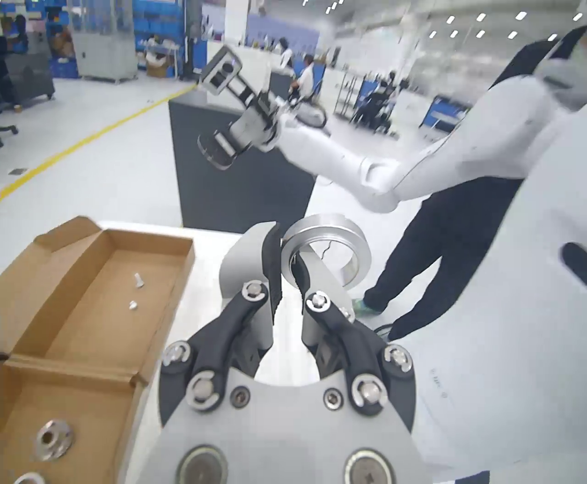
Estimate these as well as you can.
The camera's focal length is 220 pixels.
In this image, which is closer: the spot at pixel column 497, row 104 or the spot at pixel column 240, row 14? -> spot at pixel column 497, row 104
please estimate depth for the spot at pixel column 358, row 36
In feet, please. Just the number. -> 16.9
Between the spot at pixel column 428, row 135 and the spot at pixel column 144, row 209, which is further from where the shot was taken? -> spot at pixel column 428, row 135
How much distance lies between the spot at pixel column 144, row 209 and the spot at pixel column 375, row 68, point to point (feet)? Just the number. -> 21.7
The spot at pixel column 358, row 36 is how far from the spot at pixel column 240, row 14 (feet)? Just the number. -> 9.7
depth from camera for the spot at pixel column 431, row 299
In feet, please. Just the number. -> 2.9
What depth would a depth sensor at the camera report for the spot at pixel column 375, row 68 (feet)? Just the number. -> 17.8
